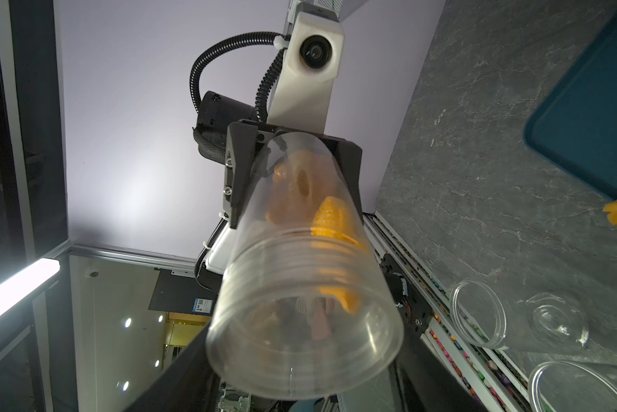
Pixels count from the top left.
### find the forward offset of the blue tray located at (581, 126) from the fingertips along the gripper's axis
236 millimetres

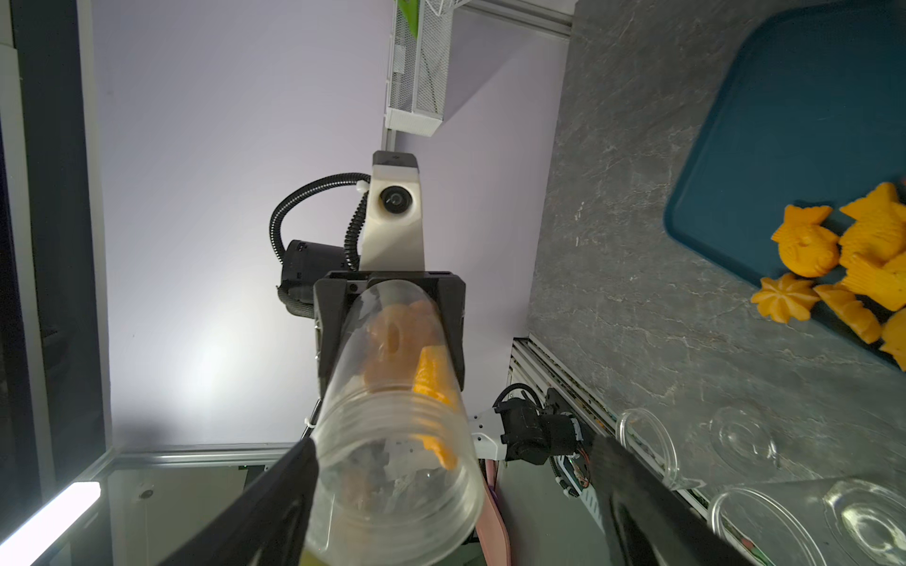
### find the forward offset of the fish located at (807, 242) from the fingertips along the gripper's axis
188 millimetres

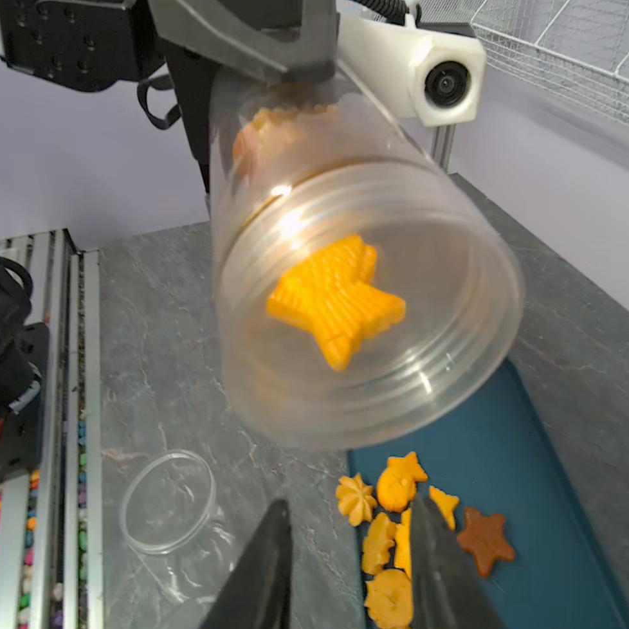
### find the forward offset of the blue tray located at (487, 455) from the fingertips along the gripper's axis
273 millimetres

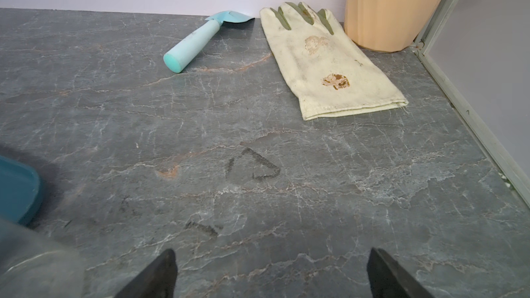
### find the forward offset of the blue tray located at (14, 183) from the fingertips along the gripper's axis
82 millimetres

